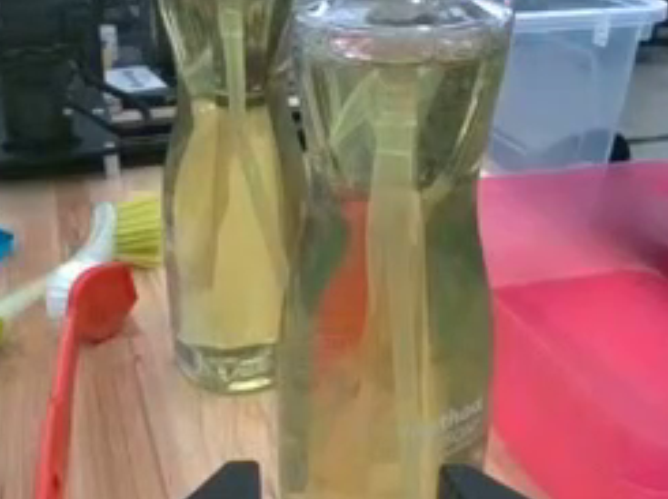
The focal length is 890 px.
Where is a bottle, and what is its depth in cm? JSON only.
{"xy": [402, 39], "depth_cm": 23.3}
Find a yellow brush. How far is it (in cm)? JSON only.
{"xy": [129, 222], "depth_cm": 58.6}
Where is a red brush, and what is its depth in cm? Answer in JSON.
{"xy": [104, 290], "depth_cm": 49.1}
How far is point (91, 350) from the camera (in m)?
0.478
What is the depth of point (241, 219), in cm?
40.6
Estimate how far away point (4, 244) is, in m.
0.598
